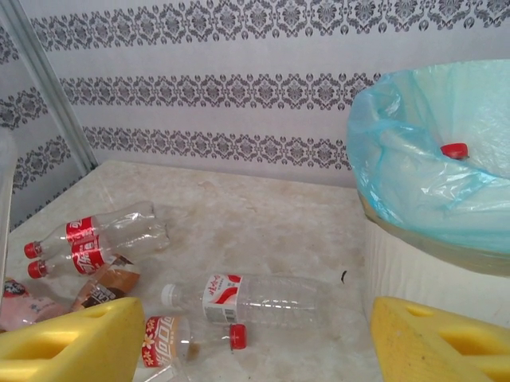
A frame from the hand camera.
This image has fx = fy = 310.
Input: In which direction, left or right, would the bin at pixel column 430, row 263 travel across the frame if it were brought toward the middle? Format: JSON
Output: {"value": "left"}
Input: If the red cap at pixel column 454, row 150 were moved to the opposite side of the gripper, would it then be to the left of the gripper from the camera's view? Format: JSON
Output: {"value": "yes"}
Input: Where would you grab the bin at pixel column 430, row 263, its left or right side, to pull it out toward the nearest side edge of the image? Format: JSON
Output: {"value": "right"}
